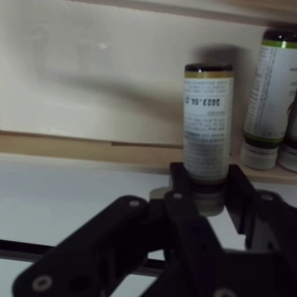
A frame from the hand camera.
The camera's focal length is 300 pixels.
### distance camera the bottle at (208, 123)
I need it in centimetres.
14.7 centimetres

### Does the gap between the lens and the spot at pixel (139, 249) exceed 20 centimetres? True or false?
False

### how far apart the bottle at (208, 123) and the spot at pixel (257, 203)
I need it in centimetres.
4.5 centimetres

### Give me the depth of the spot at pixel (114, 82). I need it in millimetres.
181 millimetres

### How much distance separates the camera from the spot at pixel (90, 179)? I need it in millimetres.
211 millimetres

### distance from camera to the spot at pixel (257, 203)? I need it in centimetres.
12.4 centimetres

